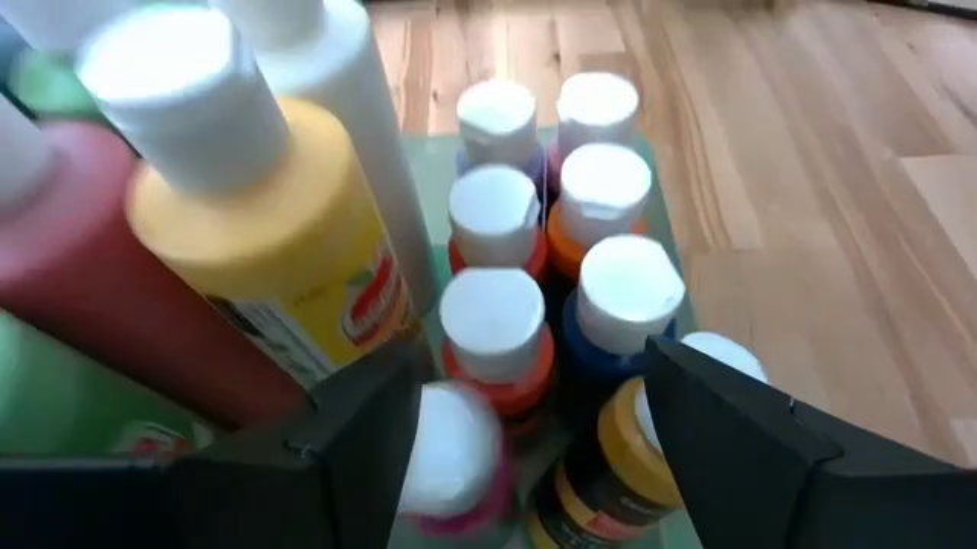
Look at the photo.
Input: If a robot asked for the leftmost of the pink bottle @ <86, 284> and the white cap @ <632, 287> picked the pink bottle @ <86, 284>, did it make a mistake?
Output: No
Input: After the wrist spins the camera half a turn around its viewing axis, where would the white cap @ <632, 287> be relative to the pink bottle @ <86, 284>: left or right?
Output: Left
